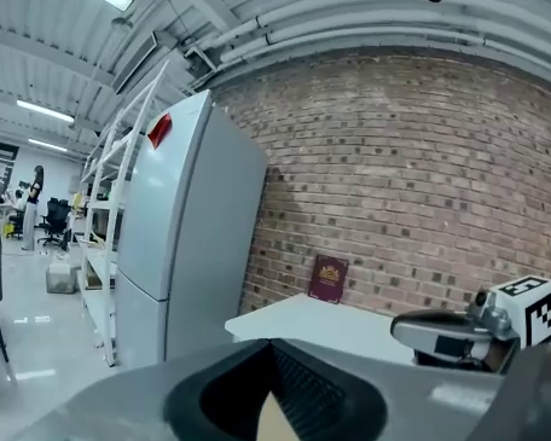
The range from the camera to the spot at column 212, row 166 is 0.712 metres.
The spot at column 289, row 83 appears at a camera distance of 1.229 metres.
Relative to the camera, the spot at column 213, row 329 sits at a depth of 0.794 metres.
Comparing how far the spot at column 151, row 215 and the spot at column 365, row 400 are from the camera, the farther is the spot at column 151, row 215.
